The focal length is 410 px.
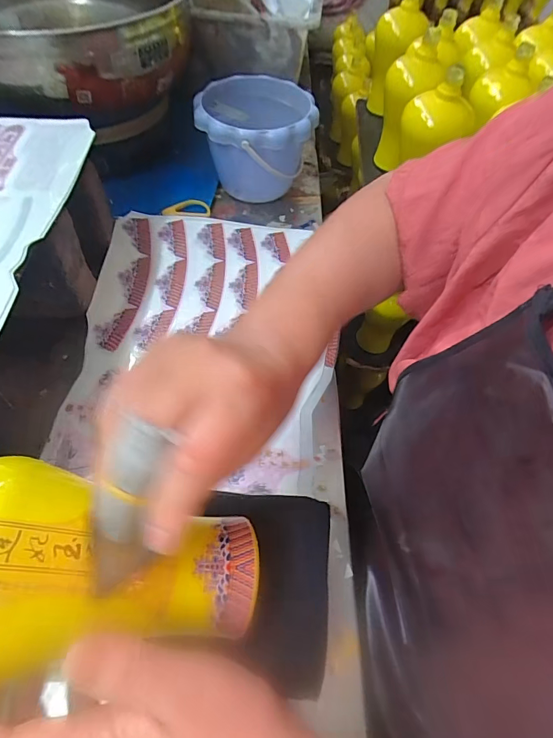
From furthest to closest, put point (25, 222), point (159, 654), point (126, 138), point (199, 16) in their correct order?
1. point (199, 16)
2. point (126, 138)
3. point (25, 222)
4. point (159, 654)

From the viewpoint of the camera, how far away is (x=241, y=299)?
0.49 m

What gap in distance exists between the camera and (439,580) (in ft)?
0.71

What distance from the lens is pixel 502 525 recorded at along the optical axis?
0.19 m

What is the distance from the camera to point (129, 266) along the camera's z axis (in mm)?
501

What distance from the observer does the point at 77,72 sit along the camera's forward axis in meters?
0.42

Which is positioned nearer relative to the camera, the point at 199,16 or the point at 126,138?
the point at 126,138

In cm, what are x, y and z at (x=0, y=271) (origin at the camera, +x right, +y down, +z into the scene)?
(-21.3, -7.5, 31.4)

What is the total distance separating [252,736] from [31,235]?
0.36 metres

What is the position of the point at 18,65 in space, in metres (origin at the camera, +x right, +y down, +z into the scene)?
(-0.261, -0.307, 0.413)

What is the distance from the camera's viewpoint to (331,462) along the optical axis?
1.256 feet

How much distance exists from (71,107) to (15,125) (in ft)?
0.22

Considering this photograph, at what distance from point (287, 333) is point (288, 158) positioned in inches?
13.96

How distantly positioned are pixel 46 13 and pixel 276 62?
1.188ft

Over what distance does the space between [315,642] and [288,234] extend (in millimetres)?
467

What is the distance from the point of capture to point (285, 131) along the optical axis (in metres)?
0.49

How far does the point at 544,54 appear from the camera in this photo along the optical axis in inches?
28.57

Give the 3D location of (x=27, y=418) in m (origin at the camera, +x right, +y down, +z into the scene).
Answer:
(-0.237, 0.047, 0.387)

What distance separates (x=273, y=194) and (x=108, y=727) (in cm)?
58.0

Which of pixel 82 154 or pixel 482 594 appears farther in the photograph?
pixel 82 154

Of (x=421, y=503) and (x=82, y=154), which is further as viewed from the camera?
(x=82, y=154)

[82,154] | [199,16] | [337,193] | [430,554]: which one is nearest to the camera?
[430,554]

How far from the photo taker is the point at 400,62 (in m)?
0.65
